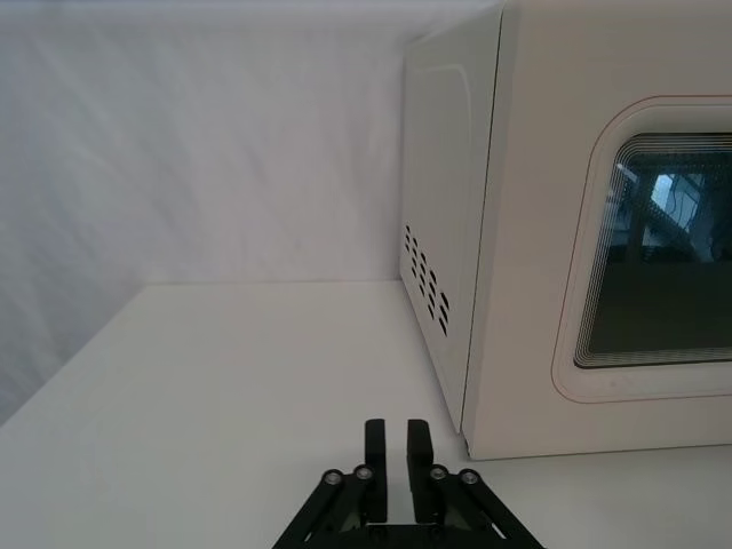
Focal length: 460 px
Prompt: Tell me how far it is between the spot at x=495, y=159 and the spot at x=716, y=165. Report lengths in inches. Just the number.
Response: 4.1

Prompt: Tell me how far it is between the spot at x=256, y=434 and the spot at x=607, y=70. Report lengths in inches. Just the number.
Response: 10.8

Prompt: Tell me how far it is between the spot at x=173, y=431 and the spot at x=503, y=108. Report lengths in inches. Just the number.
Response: 10.8

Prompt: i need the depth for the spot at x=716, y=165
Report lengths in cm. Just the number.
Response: 20.5

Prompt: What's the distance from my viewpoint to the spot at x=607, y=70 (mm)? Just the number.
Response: 177

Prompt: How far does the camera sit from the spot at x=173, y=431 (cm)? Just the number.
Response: 29.5

